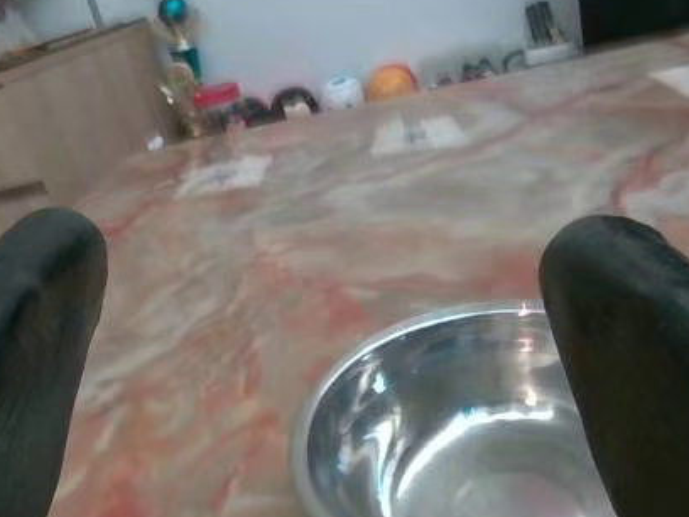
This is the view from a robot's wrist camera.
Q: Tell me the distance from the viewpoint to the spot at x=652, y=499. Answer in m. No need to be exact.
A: 0.08
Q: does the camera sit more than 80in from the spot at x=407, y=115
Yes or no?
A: No
